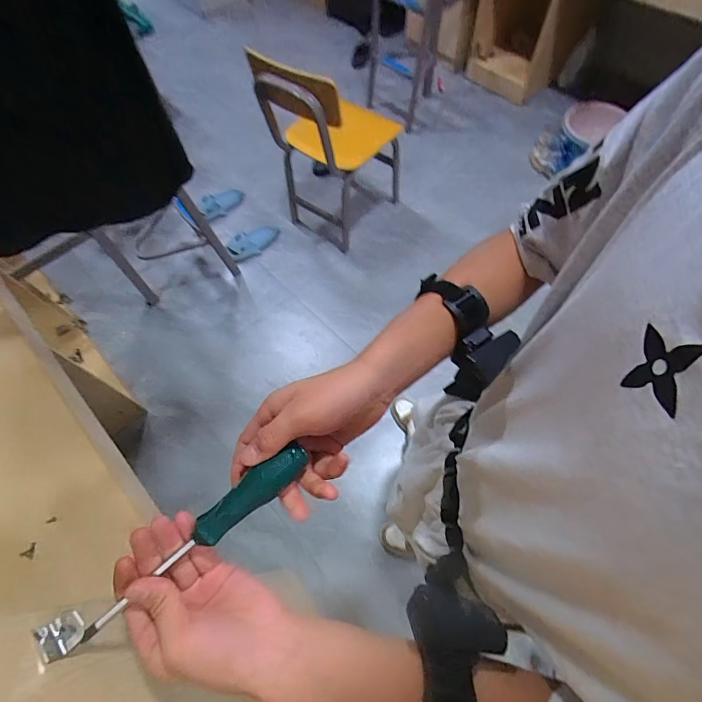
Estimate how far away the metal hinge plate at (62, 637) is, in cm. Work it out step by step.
Endpoints: (38, 651), (85, 624)
Real size ~ 3.7 cm
Apparent size = sqrt((85 - 38)**2 + (651 - 624)**2) = 54 px
Focal length ~ 390 px
Distance from the camera = focal length * real size / apparent size = 390 * 3.7 / 54 = 26.7 cm
